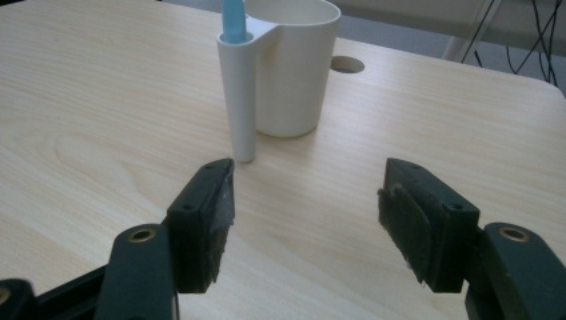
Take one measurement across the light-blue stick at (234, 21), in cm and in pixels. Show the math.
Actual size ≈ 1.2 cm
Edges: (222, 22), (244, 21)
Size in pixels = sqrt((244 - 222)^2 + (22 - 21)^2) = 22 px
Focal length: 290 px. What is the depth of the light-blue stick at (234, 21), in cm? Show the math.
Distance from the camera = focal length * actual size / size in pixels = 290 * 1.2 / 22 = 15.8 cm
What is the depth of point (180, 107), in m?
0.281
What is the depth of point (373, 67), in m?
0.360
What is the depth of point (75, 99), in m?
0.283
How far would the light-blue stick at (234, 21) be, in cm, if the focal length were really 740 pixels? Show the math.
Distance from the camera = focal length * actual size / size in pixels = 740 * 1.2 / 22 = 40.4 cm
